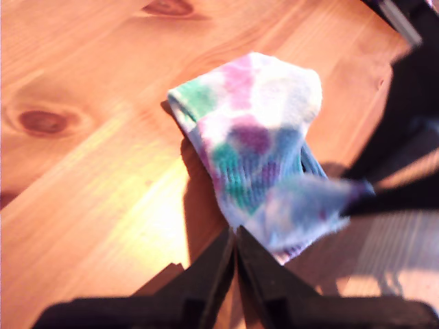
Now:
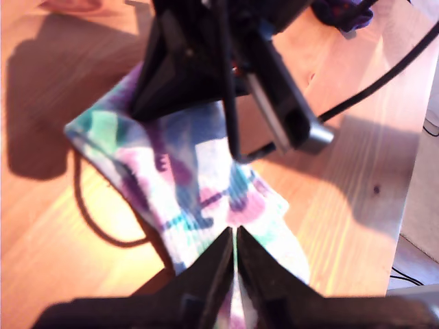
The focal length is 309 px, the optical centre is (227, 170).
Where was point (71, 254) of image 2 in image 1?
[168, 228]
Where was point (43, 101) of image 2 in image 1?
[146, 93]
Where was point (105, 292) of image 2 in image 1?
hidden
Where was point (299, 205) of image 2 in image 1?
hidden
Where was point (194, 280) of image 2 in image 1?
on the gripper
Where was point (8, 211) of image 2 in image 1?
[119, 186]
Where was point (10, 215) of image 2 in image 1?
[120, 190]
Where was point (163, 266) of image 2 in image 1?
hidden
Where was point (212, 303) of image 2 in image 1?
on the gripper
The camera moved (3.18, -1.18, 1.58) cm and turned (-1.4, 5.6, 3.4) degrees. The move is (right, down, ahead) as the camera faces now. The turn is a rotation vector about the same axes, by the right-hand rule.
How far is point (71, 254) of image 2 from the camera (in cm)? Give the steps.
In image 1: (168, 228)
Lens distortion: small
Without the rotation = (168, 228) rotated by (1.4, -5.6, -3.4) degrees = (140, 226)
Shift in x = 140 - 71 = 69 px
Pixels from centre = 140 - 227 = -87 px
Depth = (focal length * move right - pixels from centre * move ahead) / shift = (309 * 3.18 - (-87) * 1.58) / 69 = (982.62 - (-137.46)) / 69 = 1120.08 / 69 = 16.2 cm
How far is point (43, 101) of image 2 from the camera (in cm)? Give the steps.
In image 1: (146, 93)
Lens distortion: small
Without the rotation = (146, 93) rotated by (1.4, -5.6, -3.4) degrees = (107, 88)
Shift in x = 107 - 43 = 64 px
Pixels from centre = 107 - 227 = -120 px
Depth = (focal length * move right - pixels from centre * move ahead) / shift = (309 * 3.18 - (-120) * 1.58) / 64 = (982.62 - (-189.6)) / 64 = 1172.22 / 64 = 18.3 cm
